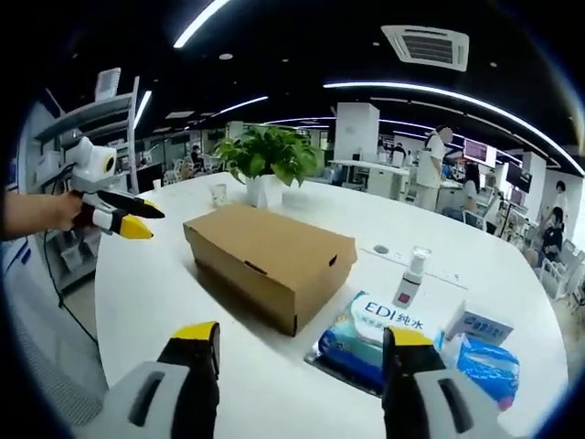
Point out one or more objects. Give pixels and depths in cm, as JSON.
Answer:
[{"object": "wipes packet", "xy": [378, 331], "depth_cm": 17.0}]

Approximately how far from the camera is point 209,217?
1.208 ft

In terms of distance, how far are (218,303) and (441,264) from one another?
50.0 cm

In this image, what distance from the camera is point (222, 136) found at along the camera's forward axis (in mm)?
5835

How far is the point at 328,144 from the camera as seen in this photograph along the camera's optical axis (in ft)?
18.087

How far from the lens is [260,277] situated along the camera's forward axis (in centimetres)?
22.1

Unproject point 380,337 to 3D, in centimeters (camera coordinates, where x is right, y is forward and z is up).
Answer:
(8.0, 16.3, -10.0)

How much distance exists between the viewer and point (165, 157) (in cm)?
501.8

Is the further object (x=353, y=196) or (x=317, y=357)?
(x=353, y=196)

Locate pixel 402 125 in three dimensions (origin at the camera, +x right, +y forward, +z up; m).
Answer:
(3.383, 4.984, 3.697)

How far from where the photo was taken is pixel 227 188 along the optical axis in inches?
40.04

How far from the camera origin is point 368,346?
0.163 m

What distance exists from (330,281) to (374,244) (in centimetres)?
26.4

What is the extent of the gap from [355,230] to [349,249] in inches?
11.20

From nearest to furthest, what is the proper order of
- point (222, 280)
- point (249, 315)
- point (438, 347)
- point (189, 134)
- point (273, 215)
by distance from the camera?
point (438, 347) → point (249, 315) → point (222, 280) → point (273, 215) → point (189, 134)

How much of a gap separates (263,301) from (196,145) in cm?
695.1

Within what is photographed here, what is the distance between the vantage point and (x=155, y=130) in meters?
4.490

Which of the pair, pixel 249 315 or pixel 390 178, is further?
pixel 390 178
